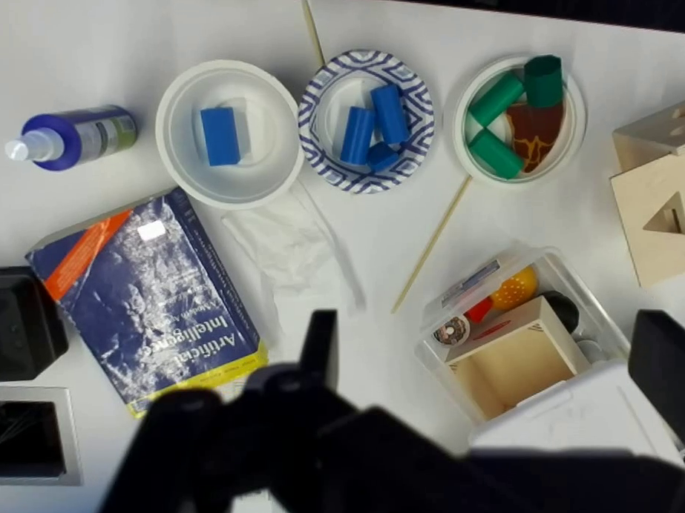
the white bowl at <223, 82> real width: 14.9 cm
distance camera to the white bowl at <223, 82>: 59.3 cm
